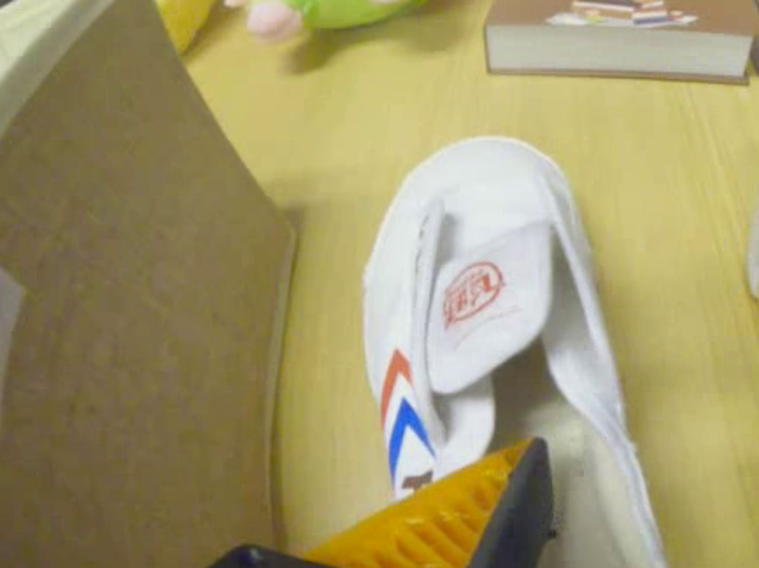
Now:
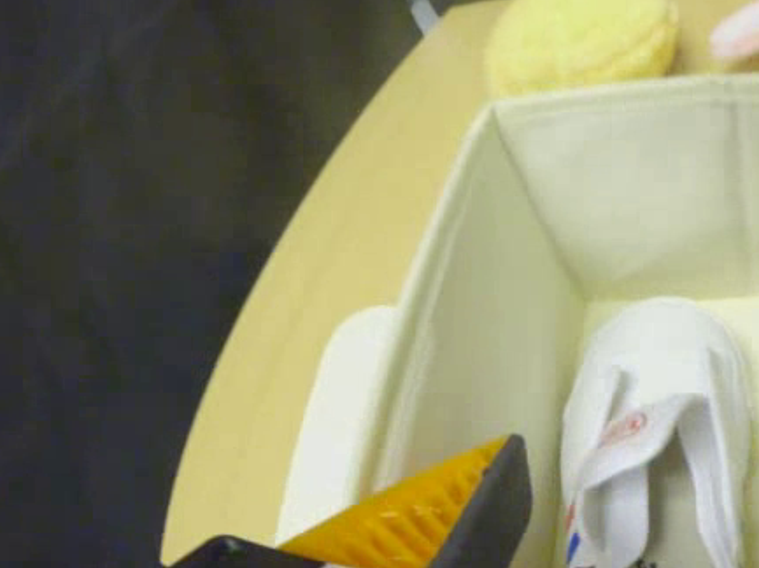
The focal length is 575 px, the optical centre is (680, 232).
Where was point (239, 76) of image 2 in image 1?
out of view
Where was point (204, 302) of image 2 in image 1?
out of view
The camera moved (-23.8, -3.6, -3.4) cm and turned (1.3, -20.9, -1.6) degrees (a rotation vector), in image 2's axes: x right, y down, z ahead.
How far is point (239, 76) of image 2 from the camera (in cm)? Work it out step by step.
In image 1: out of view, so can't triangulate
Depth by eye ≈ 49.4 cm
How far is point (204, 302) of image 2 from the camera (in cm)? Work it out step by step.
In image 1: out of view, so can't triangulate
Depth by eye ≈ 47.8 cm
